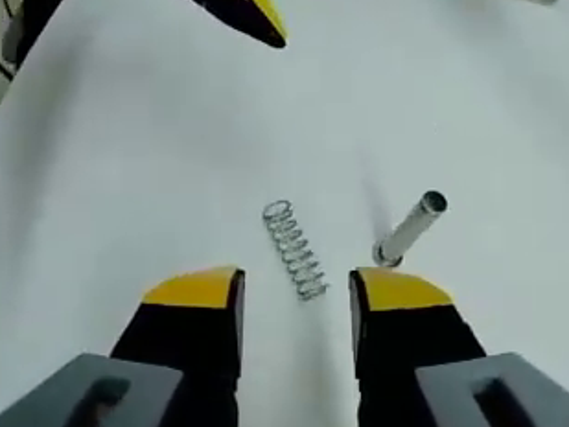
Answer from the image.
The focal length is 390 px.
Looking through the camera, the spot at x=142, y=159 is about 22 cm away.
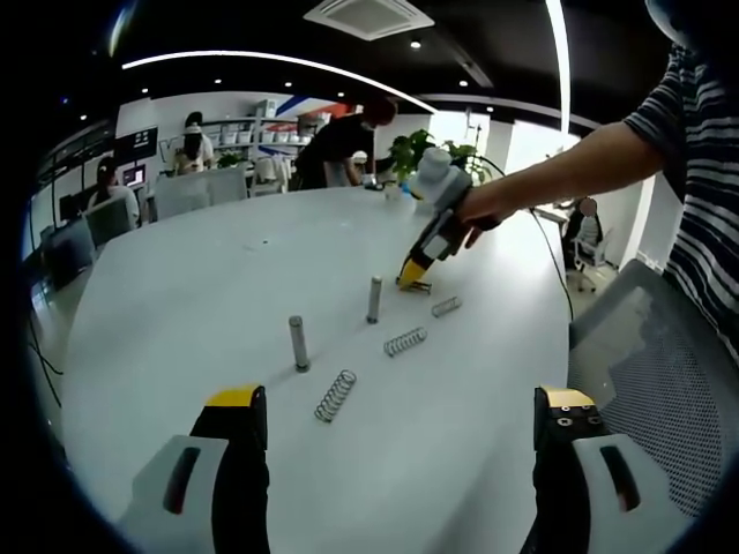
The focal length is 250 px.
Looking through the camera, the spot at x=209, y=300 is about 28 cm away.
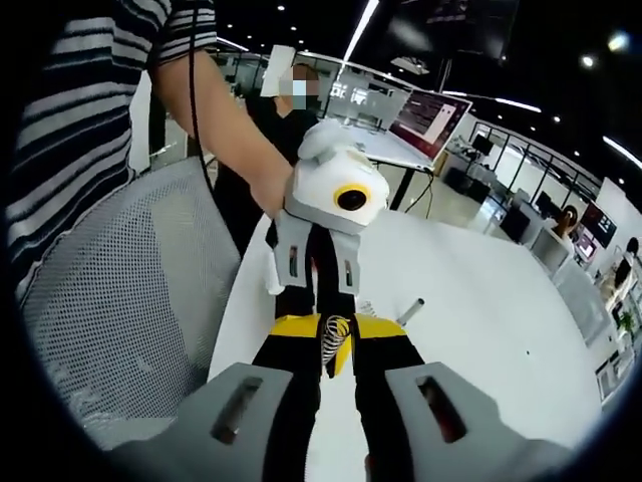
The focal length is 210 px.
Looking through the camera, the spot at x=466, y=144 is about 407 cm away.
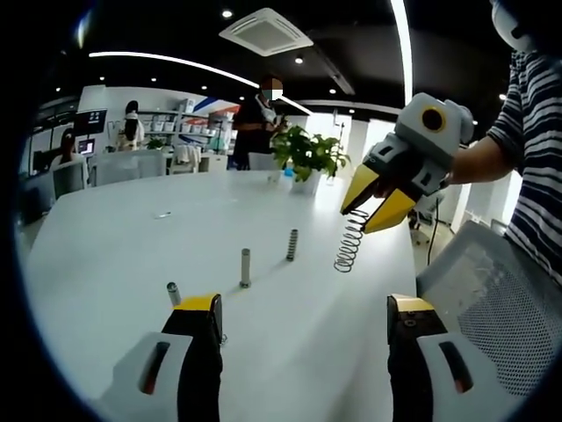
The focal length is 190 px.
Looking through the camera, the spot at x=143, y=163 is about 76 cm away.
